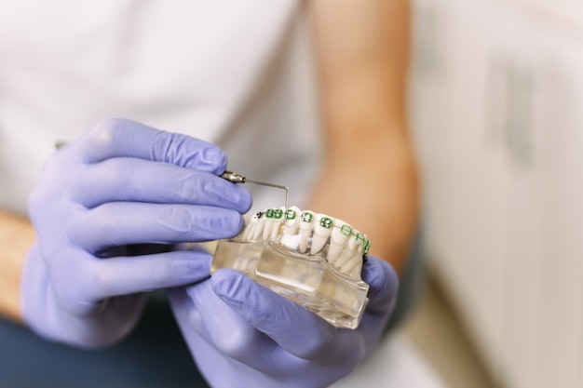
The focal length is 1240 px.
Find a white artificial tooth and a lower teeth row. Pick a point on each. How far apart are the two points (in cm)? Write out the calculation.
White artificial tooth: at (338, 241), depth ~ 64.4 cm
Lower teeth row: at (310, 236), depth ~ 64.6 cm
Offset in the image plane ~ 1.5 cm
Depth offset = 64.6 - 64.4 = 0.2 cm
Distance = sqrt(offset in the image plane**2 + depth offset**2) = sqrt(1.5**2 + 0.2**2) = 1.5 cm
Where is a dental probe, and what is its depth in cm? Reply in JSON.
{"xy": [224, 176], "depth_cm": 68.4}
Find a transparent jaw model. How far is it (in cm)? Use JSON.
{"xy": [302, 260], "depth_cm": 65.0}
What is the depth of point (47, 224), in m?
0.733
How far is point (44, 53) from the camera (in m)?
0.888
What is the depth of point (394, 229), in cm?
90.1
